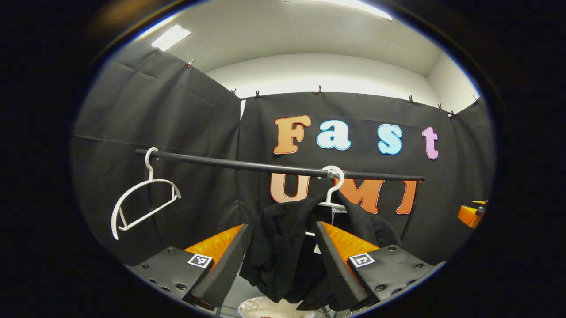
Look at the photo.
Which of these two is further from the camera: the rail at (247, 165), the spot at (261, 208)?
a: the spot at (261, 208)
b: the rail at (247, 165)
a
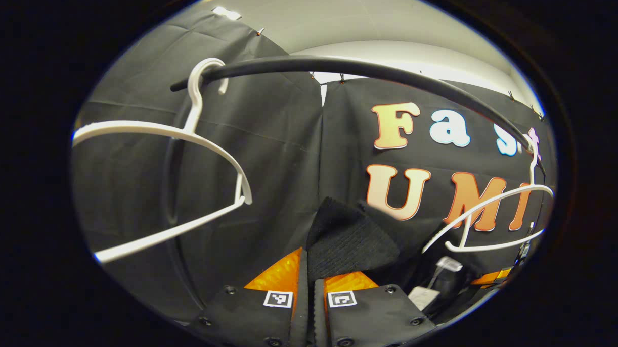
Which of these two is further from the camera: the spot at (289, 267), the spot at (276, 284)?
a: the spot at (276, 284)
b: the spot at (289, 267)
b
